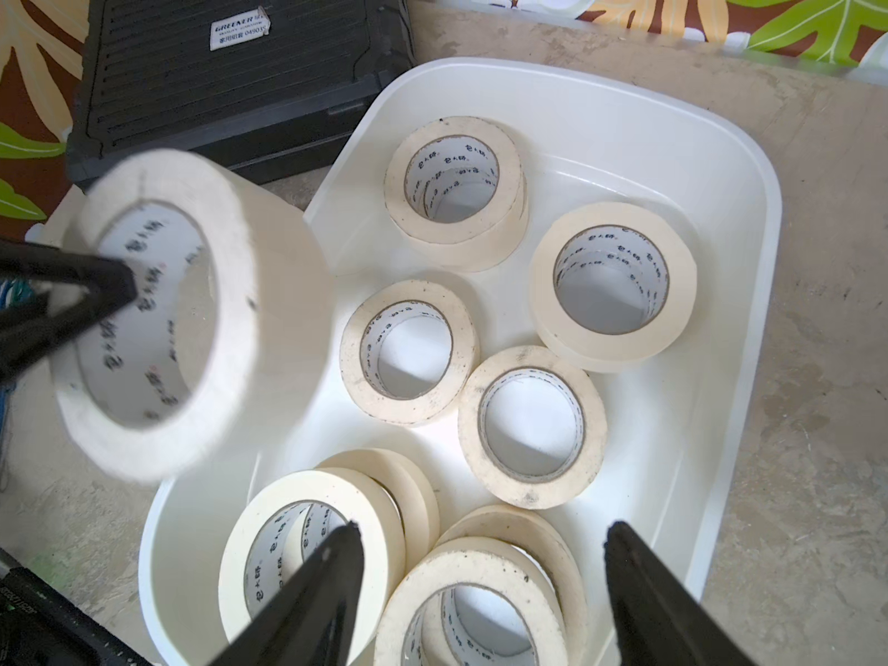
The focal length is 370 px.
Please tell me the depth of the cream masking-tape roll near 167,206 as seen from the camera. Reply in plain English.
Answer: The distance between the lens and the cream masking-tape roll near 167,206 is 0.139 meters.
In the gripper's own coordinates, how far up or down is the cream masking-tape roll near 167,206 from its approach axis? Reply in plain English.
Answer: The TCP, moving up or down in the end effector's frame to center on the cream masking-tape roll near 167,206, needs to go 0.065 meters up.
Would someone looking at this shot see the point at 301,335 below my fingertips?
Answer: No.
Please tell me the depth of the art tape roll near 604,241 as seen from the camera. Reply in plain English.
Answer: The distance between the lens and the art tape roll near 604,241 is 0.298 meters.
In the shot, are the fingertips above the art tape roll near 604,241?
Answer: No.
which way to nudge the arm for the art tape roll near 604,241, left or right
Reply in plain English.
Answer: From the hand's current position, the art tape roll near 604,241 is to the right.
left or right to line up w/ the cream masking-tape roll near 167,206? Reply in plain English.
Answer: To bring the tool in line with the cream masking-tape roll near 167,206, nudge it left.
